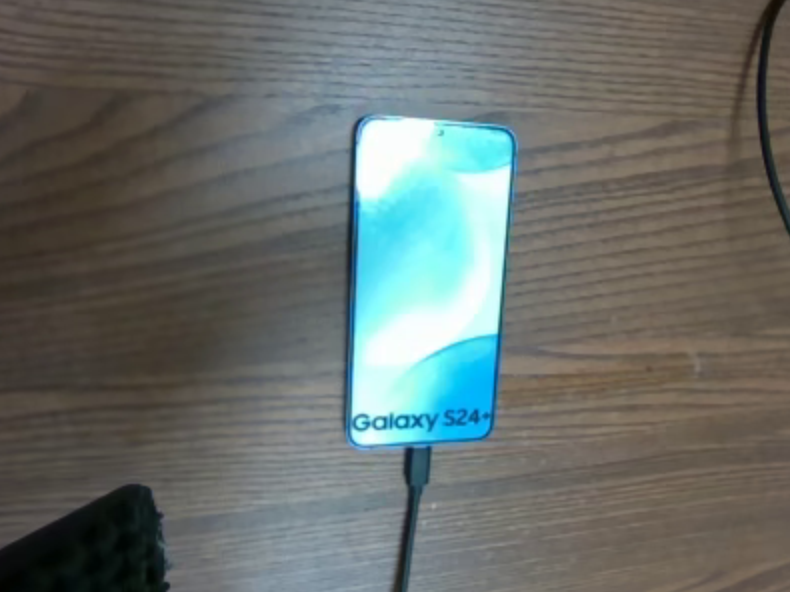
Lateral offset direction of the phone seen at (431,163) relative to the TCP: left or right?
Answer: left
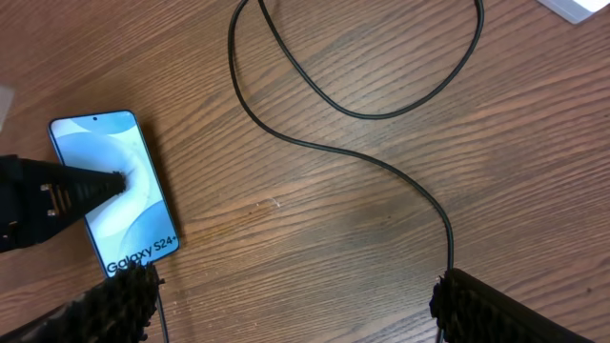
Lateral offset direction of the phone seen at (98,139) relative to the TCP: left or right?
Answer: left
